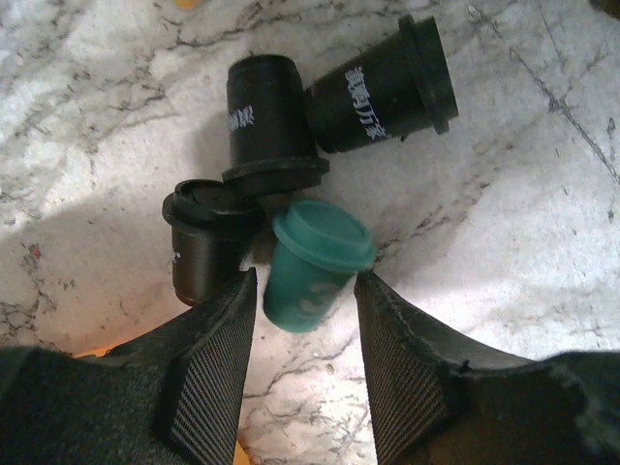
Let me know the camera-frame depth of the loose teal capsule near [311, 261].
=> 12.2 centimetres
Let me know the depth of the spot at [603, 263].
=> 13.4 centimetres
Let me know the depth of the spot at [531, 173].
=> 13.2 centimetres
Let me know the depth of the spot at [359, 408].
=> 16.6 centimetres
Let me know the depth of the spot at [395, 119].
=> 11.2 centimetres
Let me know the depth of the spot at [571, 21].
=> 12.0 centimetres
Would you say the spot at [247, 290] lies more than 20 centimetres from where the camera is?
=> no
